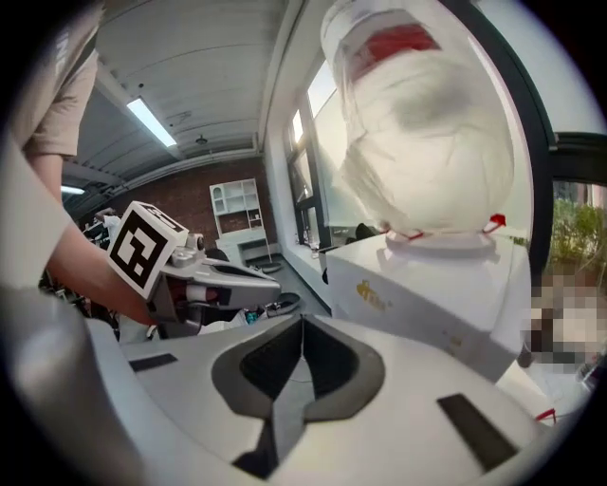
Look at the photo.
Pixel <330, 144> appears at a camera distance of 1.24 meters.
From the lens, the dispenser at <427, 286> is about 0.11 meters away.
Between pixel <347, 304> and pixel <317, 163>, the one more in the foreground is pixel <347, 304>.
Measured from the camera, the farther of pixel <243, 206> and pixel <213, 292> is pixel <243, 206>.
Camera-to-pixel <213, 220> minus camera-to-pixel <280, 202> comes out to 0.54 meters.
